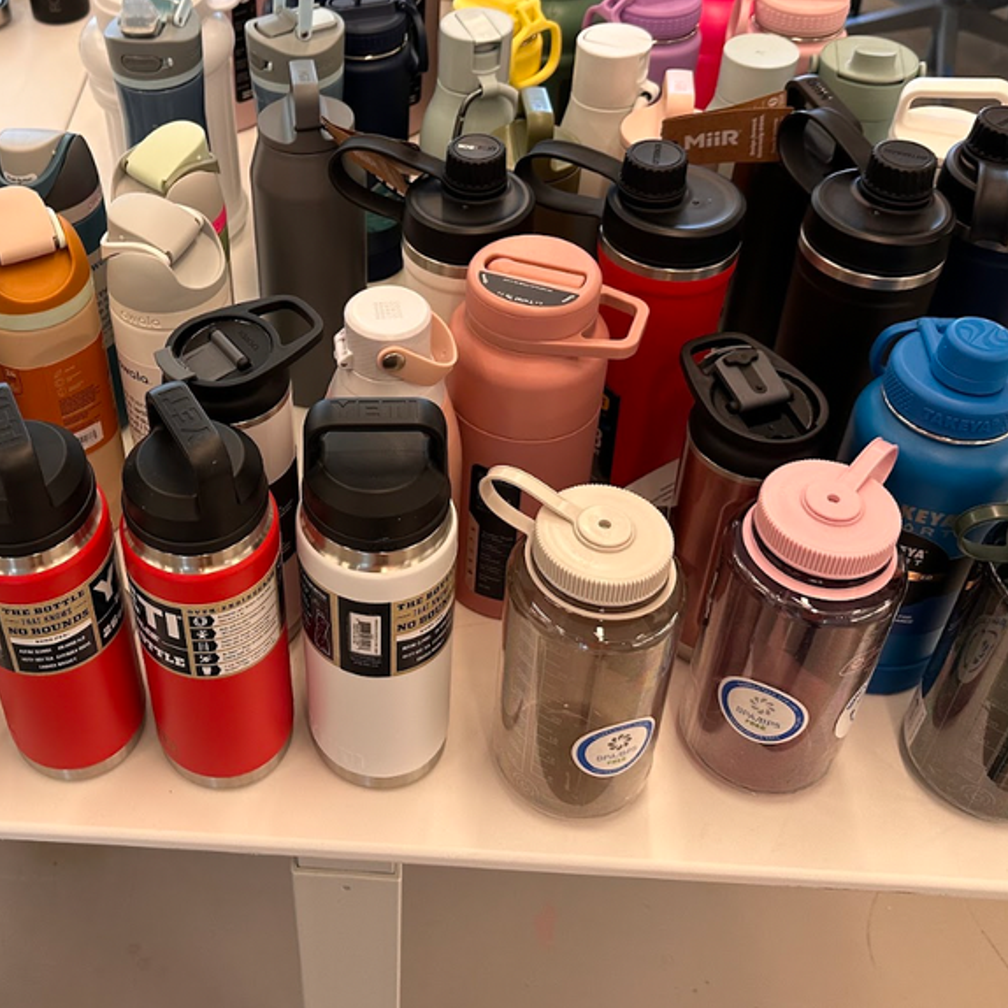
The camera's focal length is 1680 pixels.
Operator: Report the depth value at the blue water bottle at (940, 459).
(A) 178.2 cm (B) 578.7 cm (C) 98.9 cm (D) 321.2 cm
Robot: (C)
Operator: Camera-to-gray insulated bottle at (306, 218) range?
(A) 418.6 cm (B) 764.2 cm (C) 229.3 cm (D) 125.6 cm
Robot: (D)
Operator: Looking at this photo, what's the depth of the red water bottle at (208, 594)?
(A) 162.2 cm (B) 96.4 cm
Robot: (B)
Operator: Please compare the surface at (16, 162) and the pink water bottle at (527, 387) and say which is nearer to the camera.
(A) the surface at (16, 162) (B) the pink water bottle at (527, 387)
Robot: (B)
Operator: Judging from the image, how far is the surface at (689, 750) from the blue water bottle at (940, 459)?
(A) 79.0 cm (B) 14.6 cm (C) 25.6 cm (D) 45.0 cm
Robot: (C)
Operator: At what distance from the camera does the surface at (497, 288) appear?
(A) 105.8 cm (B) 56.7 cm (C) 30.4 cm
Robot: (A)
Operator: Distance of the gray insulated bottle at (306, 218) relative to the pink water bottle at (527, 387)?
(A) 26.9 cm (B) 16.5 cm
Robot: (A)
